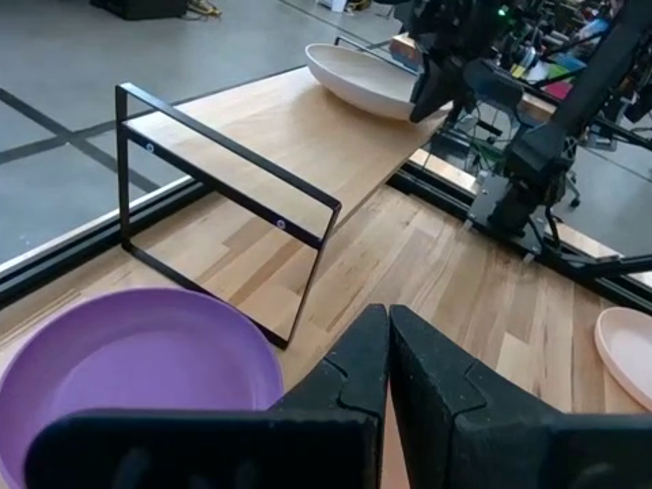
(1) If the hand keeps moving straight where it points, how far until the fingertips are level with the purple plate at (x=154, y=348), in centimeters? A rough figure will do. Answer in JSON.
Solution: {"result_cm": 23}
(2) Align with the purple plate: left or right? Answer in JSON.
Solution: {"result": "left"}
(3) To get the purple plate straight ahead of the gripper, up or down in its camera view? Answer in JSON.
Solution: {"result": "down"}
